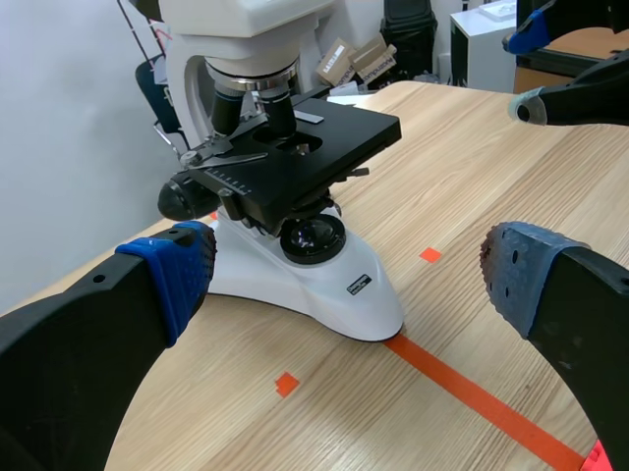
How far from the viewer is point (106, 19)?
1224 millimetres

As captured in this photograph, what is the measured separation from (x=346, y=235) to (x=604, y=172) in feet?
1.184

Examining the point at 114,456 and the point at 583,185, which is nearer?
the point at 114,456

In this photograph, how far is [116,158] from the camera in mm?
1349

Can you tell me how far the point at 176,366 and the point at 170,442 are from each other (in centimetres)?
7.9

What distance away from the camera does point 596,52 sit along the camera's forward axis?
28.75 inches

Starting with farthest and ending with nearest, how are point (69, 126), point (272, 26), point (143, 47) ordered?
point (143, 47)
point (69, 126)
point (272, 26)

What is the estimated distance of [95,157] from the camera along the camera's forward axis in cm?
128.6

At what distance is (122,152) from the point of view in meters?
1.362

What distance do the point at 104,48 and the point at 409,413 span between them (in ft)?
4.666

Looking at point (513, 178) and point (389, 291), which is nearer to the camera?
point (389, 291)

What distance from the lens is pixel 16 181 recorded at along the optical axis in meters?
1.115

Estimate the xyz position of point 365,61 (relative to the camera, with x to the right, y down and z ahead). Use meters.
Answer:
(0.263, -1.011, 2.140)

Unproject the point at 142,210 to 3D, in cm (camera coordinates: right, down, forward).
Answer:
(-67.5, -12.4, 147.9)

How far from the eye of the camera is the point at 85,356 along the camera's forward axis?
7.5 centimetres

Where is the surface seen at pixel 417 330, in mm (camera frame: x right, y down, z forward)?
(96, 84, 371)

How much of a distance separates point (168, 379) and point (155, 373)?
0.74 inches

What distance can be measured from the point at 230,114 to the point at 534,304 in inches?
10.12

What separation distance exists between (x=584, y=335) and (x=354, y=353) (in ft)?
0.967

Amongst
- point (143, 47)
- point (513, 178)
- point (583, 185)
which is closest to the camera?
point (583, 185)

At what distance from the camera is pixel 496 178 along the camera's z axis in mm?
520

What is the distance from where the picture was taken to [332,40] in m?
2.243
